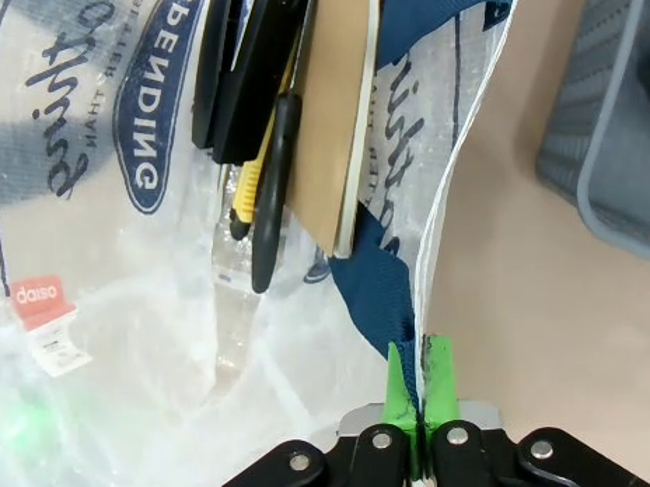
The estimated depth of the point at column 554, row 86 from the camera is 0.327 meters.
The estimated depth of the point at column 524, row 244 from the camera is 0.356 meters.
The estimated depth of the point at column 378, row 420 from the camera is 0.113 meters.
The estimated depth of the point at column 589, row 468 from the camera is 0.081 meters.
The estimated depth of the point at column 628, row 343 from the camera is 0.365 meters.
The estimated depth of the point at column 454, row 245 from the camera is 0.359 meters.
